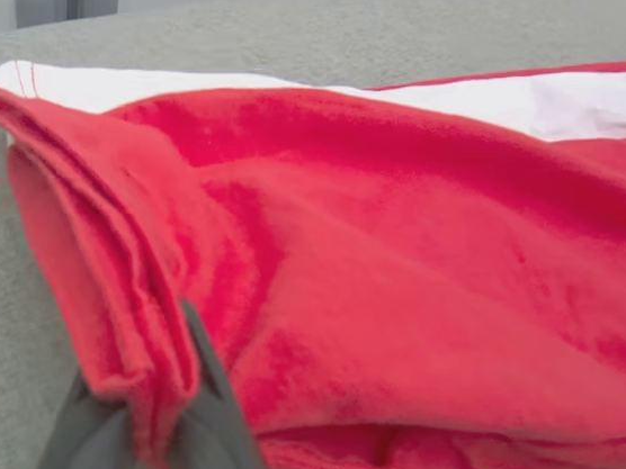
Input: Find the depth of point 534,47.
Output: From where the picture was taken, point 534,47 is about 36.3 centimeters away.
Input: How much distance separates the camera from point 405,83?
Output: The range from the camera to point 405,83 is 28.9 centimeters.
Input: how far point 581,132 from point 405,83
Output: The straight-line distance between point 581,132 and point 405,83 is 8.2 centimeters.
